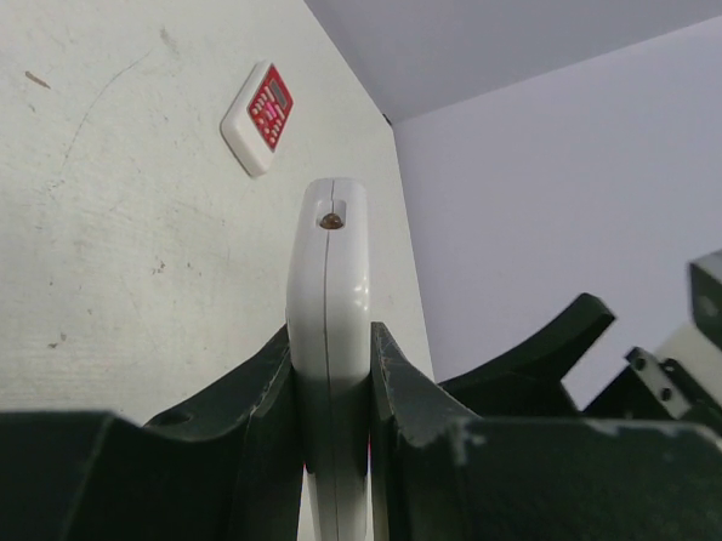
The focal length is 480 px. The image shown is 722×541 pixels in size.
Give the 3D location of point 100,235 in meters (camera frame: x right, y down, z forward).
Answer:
(-0.136, -0.018, 0.246)

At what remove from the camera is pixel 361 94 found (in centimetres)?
78.5

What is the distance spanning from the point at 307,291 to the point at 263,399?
0.021 meters

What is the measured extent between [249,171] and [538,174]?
0.624 m

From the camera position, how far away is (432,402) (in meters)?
0.083

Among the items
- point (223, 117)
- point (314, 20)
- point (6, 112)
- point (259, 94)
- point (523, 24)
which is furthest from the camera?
point (523, 24)

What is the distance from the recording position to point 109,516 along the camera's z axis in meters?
0.039

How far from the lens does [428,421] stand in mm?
73

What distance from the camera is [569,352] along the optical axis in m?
0.239

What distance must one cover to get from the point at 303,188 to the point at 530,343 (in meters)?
0.315

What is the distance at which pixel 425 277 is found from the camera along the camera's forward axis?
90.0 cm

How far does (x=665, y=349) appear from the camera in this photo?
22.7 centimetres

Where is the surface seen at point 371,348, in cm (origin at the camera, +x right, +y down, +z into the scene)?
(0.3, 1.9, 11.5)

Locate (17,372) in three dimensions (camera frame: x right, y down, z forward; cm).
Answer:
(-14.2, 4.2, 19.2)

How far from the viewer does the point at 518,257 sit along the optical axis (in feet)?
2.755

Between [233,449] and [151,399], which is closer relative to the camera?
[233,449]

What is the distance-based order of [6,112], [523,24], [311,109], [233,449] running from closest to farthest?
[233,449], [6,112], [311,109], [523,24]

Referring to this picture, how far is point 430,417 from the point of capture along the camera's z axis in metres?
0.075

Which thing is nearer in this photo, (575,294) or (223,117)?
(223,117)

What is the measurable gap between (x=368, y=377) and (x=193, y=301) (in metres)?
0.225

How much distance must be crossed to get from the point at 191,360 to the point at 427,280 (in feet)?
2.136

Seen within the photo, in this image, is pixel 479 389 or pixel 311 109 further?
pixel 311 109

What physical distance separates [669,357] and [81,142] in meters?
0.313
